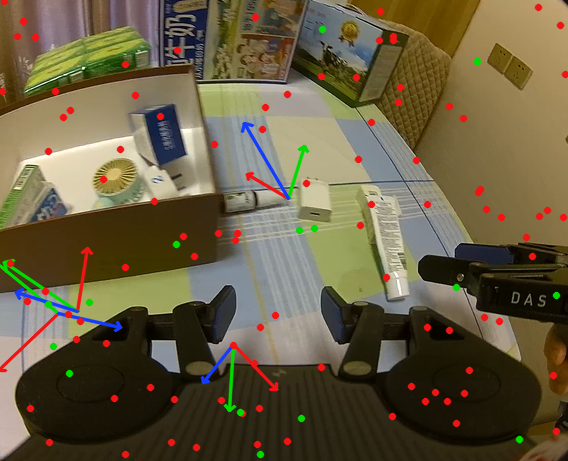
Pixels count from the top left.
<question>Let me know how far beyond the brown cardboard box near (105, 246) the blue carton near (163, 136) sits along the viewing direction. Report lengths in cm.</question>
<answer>approx. 6.5 centimeters</answer>
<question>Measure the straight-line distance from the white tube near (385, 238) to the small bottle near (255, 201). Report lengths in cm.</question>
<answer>approx. 17.0 centimeters</answer>
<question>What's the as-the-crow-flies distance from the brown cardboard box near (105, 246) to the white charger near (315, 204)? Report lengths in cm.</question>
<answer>approx. 24.5 centimeters</answer>
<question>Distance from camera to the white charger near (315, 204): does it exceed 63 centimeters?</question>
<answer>no</answer>
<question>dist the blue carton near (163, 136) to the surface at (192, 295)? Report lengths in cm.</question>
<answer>approx. 17.8 centimeters</answer>
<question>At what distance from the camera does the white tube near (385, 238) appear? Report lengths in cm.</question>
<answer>approx. 32.4 centimeters</answer>
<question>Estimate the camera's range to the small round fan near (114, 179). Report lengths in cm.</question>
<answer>approx. 28.1 centimeters</answer>
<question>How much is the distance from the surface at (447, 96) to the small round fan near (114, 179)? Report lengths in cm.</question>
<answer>approx. 108.9 centimeters</answer>
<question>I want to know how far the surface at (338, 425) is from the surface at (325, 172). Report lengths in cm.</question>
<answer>approx. 39.7 centimeters</answer>
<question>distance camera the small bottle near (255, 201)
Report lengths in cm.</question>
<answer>approx. 33.2 centimeters</answer>
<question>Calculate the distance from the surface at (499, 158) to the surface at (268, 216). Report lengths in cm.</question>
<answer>approx. 85.1 centimeters</answer>
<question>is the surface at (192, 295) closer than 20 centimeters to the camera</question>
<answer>no</answer>
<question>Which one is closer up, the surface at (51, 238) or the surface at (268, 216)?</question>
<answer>the surface at (51, 238)</answer>
